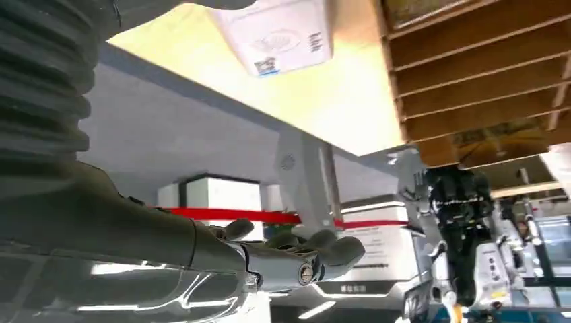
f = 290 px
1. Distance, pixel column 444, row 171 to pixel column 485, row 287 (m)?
0.75 metres
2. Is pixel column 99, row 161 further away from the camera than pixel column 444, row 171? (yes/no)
yes
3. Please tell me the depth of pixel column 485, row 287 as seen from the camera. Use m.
1.72 metres
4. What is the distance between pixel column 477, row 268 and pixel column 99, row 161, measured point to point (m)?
3.21 metres
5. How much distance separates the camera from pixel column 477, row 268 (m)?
1.75 metres
